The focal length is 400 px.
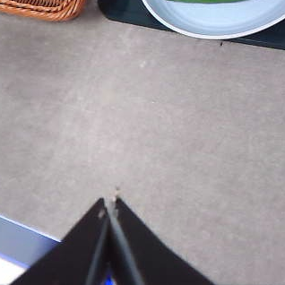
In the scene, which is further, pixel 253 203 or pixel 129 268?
pixel 253 203

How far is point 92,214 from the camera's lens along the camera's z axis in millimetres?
114

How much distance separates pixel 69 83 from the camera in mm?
474

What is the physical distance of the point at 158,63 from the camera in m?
0.451

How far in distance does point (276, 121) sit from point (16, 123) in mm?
292

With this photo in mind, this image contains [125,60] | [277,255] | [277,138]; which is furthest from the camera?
[125,60]

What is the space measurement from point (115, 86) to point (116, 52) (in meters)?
0.042

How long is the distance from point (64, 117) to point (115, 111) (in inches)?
2.44

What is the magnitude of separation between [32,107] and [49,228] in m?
0.147

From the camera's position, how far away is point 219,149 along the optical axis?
16.20 inches

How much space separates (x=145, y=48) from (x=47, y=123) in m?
0.145

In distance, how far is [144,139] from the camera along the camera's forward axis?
0.434m

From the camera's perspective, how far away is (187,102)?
1.416 ft

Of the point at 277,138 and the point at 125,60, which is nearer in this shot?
the point at 277,138

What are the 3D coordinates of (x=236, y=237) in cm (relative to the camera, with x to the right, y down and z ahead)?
(8.7, 8.9, 38.8)

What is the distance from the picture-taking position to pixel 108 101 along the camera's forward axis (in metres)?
0.456

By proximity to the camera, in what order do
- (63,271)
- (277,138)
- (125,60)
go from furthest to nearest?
(125,60), (277,138), (63,271)

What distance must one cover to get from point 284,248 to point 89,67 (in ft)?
0.919

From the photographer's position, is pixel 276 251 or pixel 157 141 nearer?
pixel 276 251

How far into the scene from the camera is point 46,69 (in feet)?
1.600

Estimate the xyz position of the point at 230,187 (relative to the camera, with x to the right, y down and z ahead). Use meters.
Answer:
(0.085, 0.043, 0.400)

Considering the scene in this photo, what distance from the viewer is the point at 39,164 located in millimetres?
459

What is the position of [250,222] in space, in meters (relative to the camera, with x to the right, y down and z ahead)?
(0.099, 0.074, 0.388)
